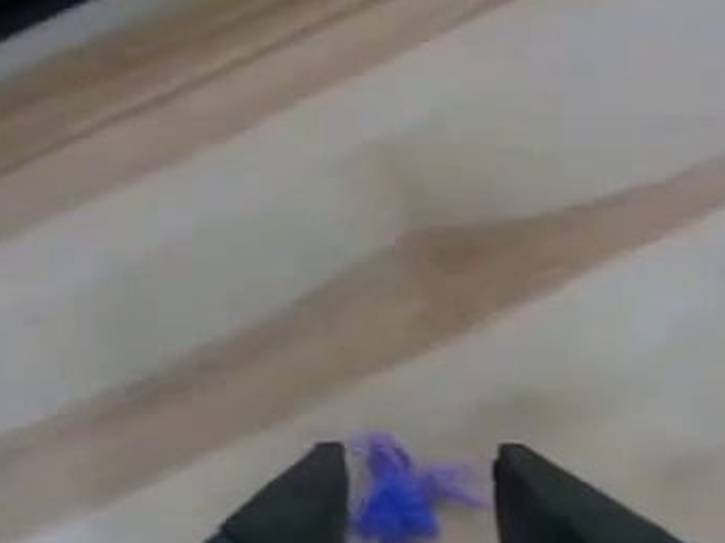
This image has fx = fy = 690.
Query: Could you tell me how far to the left or right the purple spider at (400, 510) is from the fingers?
Result: Left 0.3 cm
Query: Check the wrist cam and decide if the hand goes up or down to aim at the purple spider at (400, 510).
[a] up
[b] down
Result: [b] down
Query: What advance is still needed to bring the fingertips level with the purple spider at (400, 510)?
[a] 2.3 cm
[b] 1.1 cm
[c] 4.9 cm
[d] 0.5 cm
Result: [a] 2.3 cm
